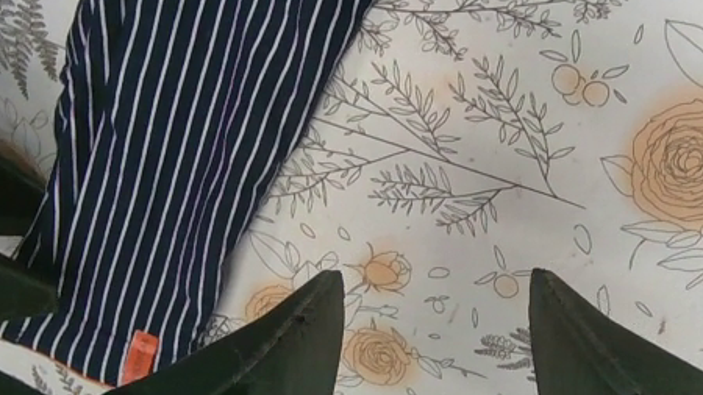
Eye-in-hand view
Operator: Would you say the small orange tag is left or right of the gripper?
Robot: Left, I think.
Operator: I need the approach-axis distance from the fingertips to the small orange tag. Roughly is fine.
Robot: Something like 42 mm.
